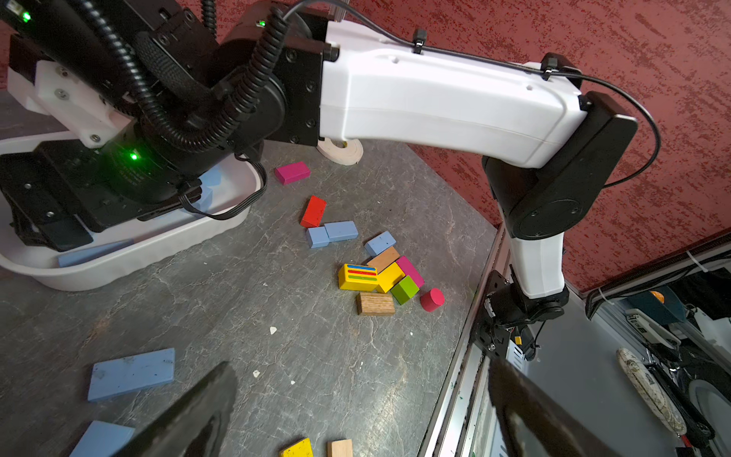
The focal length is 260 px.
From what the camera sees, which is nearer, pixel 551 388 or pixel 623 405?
pixel 551 388

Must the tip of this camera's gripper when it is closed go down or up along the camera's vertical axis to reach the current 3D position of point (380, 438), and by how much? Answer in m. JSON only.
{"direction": "down", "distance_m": 0.193}

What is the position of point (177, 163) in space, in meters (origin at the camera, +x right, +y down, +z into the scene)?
(-0.133, -0.042, 0.185)

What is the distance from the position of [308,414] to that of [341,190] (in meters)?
0.359

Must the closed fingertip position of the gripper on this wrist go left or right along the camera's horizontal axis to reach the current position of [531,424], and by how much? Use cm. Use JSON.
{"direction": "right", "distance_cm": 4.8}

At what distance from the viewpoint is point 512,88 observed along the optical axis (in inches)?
6.61

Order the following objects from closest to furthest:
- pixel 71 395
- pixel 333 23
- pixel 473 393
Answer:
pixel 333 23 → pixel 71 395 → pixel 473 393

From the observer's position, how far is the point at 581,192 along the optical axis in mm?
205

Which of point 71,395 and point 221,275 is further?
point 221,275

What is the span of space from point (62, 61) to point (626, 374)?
39.37 inches

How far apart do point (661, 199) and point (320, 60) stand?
0.782 meters

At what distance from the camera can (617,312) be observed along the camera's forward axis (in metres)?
0.747

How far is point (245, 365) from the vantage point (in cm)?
29.6

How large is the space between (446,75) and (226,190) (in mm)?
364

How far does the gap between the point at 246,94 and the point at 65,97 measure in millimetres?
157

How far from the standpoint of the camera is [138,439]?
6.2 centimetres

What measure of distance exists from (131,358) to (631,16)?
880 millimetres

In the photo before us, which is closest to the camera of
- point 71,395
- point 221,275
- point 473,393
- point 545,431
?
point 545,431

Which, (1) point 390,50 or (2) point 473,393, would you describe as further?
(2) point 473,393

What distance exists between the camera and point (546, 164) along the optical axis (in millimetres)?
201

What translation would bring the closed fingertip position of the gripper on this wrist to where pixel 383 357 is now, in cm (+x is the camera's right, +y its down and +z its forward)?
(3.1, 12.8, 27.9)

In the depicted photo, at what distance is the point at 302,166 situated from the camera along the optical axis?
49.8cm

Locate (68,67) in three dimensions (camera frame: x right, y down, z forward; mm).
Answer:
(-165, -84, 144)

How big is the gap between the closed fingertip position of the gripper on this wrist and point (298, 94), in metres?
0.143

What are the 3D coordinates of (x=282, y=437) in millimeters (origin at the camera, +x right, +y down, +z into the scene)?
(-86, 212, 276)

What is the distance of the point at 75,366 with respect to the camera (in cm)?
23.9

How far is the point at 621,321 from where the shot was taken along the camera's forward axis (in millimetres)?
730
